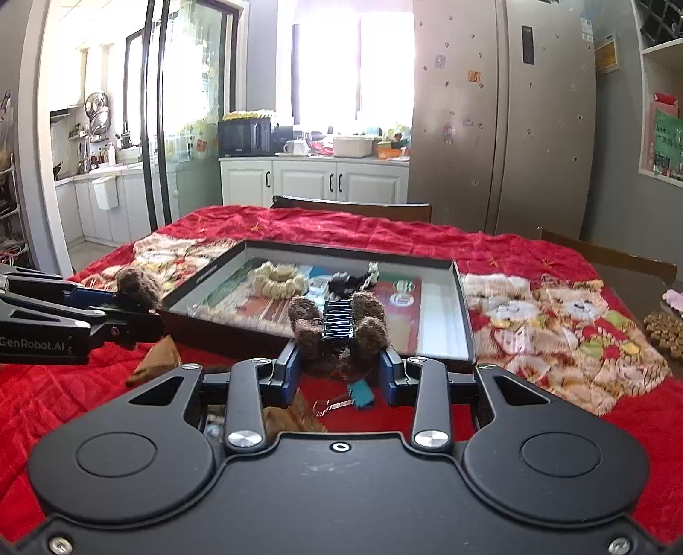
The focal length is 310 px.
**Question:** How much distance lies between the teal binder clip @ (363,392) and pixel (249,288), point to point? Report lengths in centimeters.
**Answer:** 22.6 centimeters

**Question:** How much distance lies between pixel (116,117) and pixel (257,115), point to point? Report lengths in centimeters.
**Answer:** 244.9 centimeters

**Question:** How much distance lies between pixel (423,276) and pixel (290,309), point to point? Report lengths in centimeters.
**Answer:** 31.7 centimeters

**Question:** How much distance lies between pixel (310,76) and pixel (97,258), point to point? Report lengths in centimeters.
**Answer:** 255.6 centimeters

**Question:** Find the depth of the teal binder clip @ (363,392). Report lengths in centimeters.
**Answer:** 24.9 centimeters

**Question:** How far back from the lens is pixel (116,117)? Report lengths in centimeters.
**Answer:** 282.8 centimeters

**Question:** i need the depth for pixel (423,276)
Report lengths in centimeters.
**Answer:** 43.5 centimeters

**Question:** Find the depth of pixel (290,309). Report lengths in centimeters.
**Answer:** 15.1 centimeters

